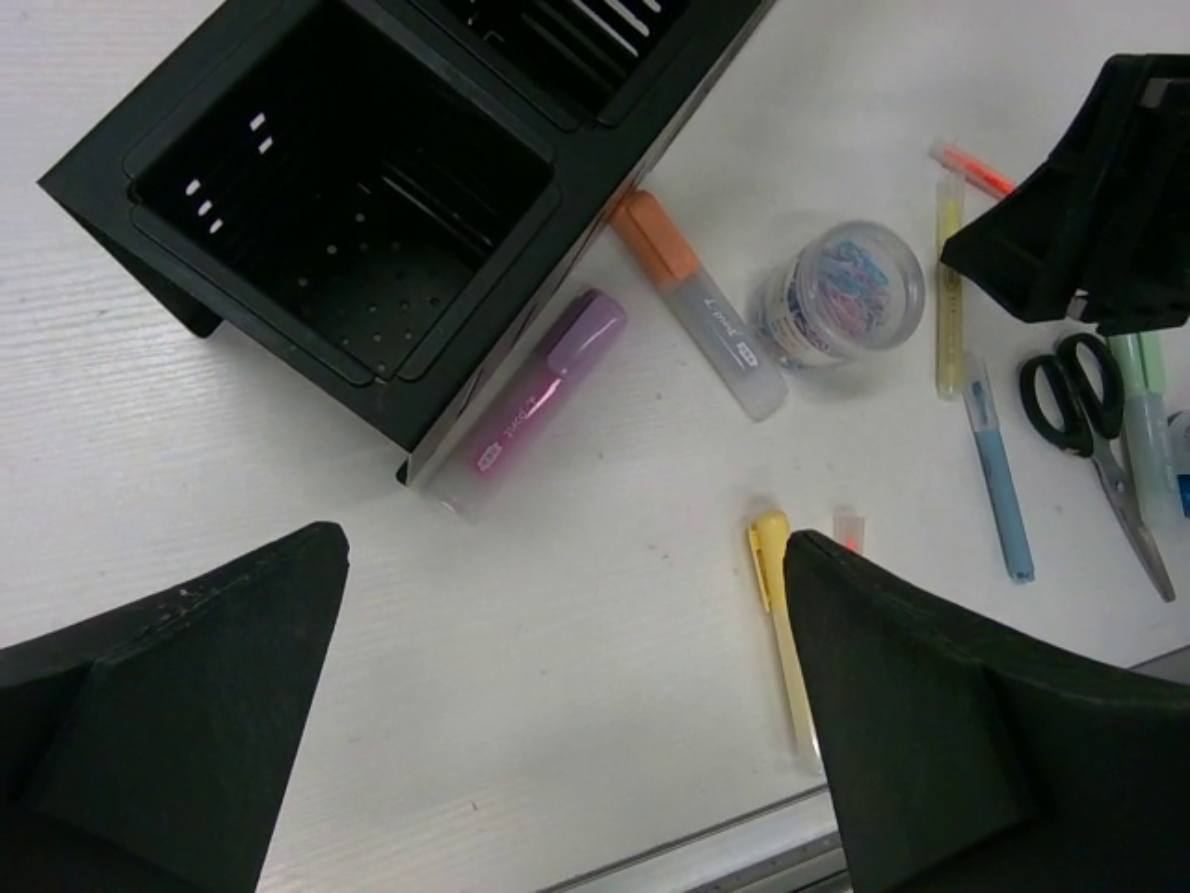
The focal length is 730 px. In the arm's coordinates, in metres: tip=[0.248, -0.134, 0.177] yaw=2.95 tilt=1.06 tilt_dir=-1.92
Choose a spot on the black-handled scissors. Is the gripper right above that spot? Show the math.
Black-handled scissors: at (1088, 408)
Where the gripper would land: (466, 554)
Gap right in the image ≈ 0.333 m
Gap up in the image ≈ 0.083 m
Image right, in the arm's axes = (cos(yaw), sin(yaw)) = (cos(2.95), sin(2.95)) = (-0.982, 0.190)
Image up, in the arm's axes = (-sin(yaw), cos(yaw)) = (-0.190, -0.982)
Move = gap right × image right + gap up × image up = 0.333 × (-0.982, 0.190) + 0.083 × (-0.190, -0.982) = (-0.343, -0.018) m
New position = tip + move = (0.248, -0.134) + (-0.343, -0.018) = (-0.095, -0.152) m
Length of the move = √((-0.343)² + (-0.018)²) = 0.343 m
Lined up (within 0.02 m)? 0.343 ≥ 0.02, so no
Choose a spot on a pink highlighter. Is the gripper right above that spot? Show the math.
Pink highlighter: at (592, 320)
Where the gripper would land: (466, 554)
Gap right in the image ≈ 0.049 m
Gap up in the image ≈ 0.100 m
Image right, in the arm's axes = (cos(yaw), sin(yaw)) = (cos(2.95), sin(2.95)) = (-0.982, 0.190)
Image up, in the arm's axes = (-sin(yaw), cos(yaw)) = (-0.190, -0.982)
Move = gap right × image right + gap up × image up = 0.049 × (-0.982, 0.190) + 0.100 × (-0.190, -0.982) = (-0.067, -0.089) m
New position = tip + move = (0.248, -0.134) + (-0.067, -0.089) = (0.181, -0.223) m
Length of the move = √((-0.067)² + (-0.089)²) = 0.111 m
Lined up (within 0.02 m)? 0.111 ≥ 0.02, so no
